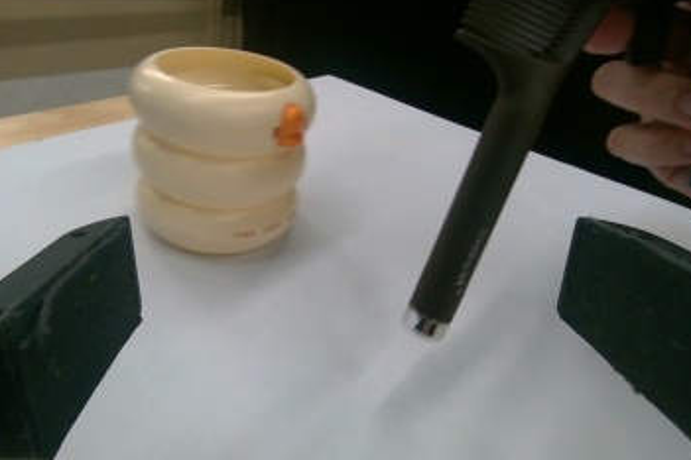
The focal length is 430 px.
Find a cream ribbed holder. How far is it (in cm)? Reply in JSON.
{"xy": [223, 101], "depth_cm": 20.6}
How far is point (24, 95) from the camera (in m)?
1.33
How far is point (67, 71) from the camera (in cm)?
139.5
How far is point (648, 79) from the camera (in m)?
0.18
